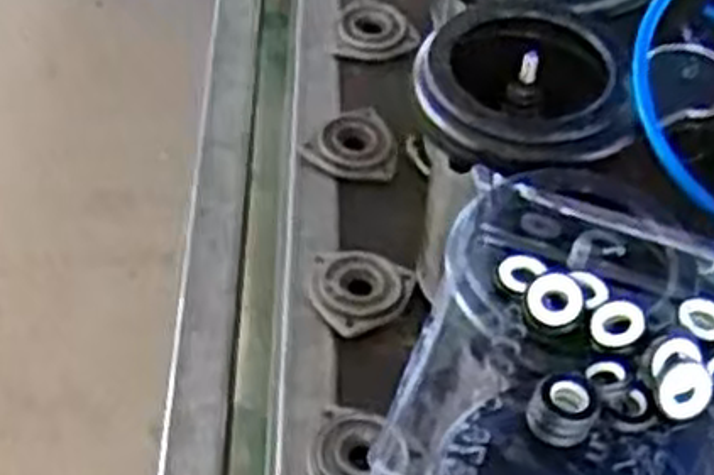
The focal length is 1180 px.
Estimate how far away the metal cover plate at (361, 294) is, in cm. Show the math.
Opposite edges: (307, 291), (413, 291)
True size: about 6.8 cm
Size in pixels = 413 - 307 = 106 px
Depth = focal length * true size / size in pixels = 1180 * 6.8 / 106 = 75.7 cm
